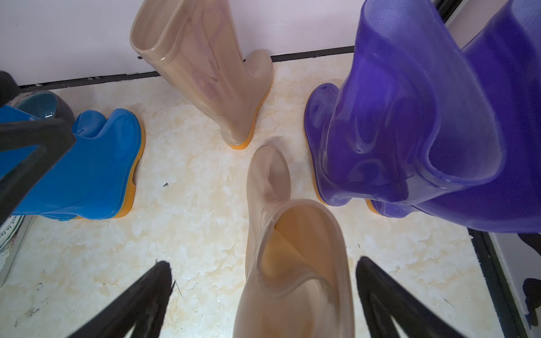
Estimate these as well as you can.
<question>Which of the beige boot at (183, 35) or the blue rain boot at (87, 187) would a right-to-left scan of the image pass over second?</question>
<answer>the blue rain boot</answer>
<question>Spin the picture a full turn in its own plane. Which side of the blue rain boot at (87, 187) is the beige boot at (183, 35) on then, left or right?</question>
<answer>right</answer>
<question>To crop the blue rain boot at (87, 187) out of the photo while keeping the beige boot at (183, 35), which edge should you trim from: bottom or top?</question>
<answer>bottom</answer>
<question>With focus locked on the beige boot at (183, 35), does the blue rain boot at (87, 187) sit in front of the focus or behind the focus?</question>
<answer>behind the focus</answer>
